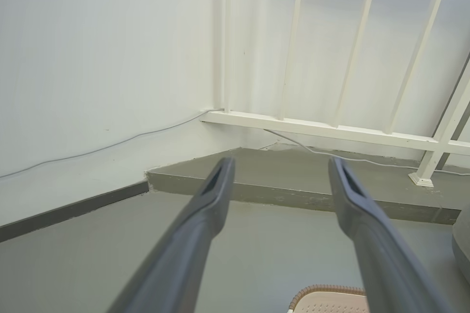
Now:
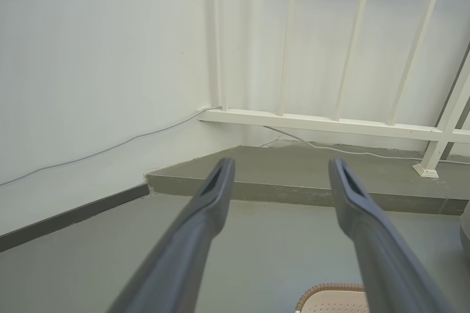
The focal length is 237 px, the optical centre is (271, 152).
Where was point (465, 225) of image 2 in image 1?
[457, 234]
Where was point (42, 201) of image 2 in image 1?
[43, 194]
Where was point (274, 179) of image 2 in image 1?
[272, 181]
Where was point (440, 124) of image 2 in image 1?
[437, 134]
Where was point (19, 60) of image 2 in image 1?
[29, 55]
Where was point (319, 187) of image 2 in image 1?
[316, 192]
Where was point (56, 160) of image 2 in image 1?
[59, 154]
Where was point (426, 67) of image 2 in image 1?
[425, 78]
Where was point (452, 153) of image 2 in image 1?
[448, 163]
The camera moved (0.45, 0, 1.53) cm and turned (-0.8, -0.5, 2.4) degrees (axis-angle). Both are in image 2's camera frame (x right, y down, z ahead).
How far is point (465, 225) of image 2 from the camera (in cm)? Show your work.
In image 1: (457, 234)
Lens distortion: too large to triangulate
Estimated depth ≈ 61.1 cm
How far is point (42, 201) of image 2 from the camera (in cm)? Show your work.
In image 1: (43, 194)
Lens distortion: too large to triangulate
Estimated depth ≈ 58.7 cm
